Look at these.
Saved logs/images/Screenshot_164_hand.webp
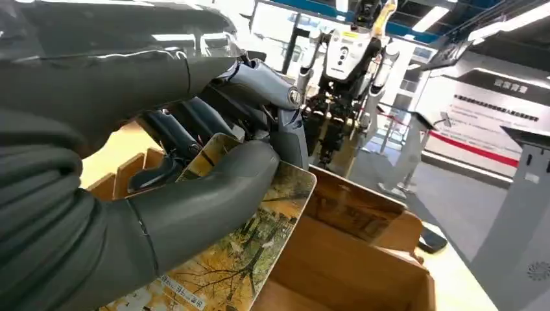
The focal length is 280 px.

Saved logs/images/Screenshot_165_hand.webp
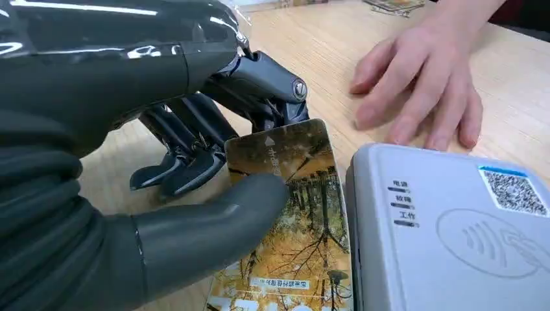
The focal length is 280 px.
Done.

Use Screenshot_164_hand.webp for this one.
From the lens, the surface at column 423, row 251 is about 17.6 inches away.
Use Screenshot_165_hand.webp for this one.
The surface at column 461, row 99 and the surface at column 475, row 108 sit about 0.8 inches from each other.
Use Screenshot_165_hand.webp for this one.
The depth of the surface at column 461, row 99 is 7.7 inches.
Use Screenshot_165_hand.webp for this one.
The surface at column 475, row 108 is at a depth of 8.1 inches.
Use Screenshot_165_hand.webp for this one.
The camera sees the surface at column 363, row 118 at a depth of 8.1 inches.
